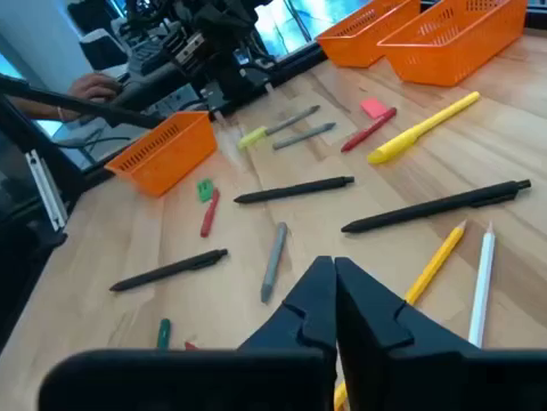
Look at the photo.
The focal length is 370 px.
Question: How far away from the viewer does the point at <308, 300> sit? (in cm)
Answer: Looks like 7.5cm.

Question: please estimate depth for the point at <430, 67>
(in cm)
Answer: Roughly 41.6cm.

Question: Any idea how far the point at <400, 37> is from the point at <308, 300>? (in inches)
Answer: Estimated: 19.4in.

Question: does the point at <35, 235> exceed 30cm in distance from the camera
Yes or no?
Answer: Yes.

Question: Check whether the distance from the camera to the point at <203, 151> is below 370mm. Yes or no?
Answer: No.

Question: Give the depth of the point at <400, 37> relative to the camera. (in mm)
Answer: About 475mm from the camera.

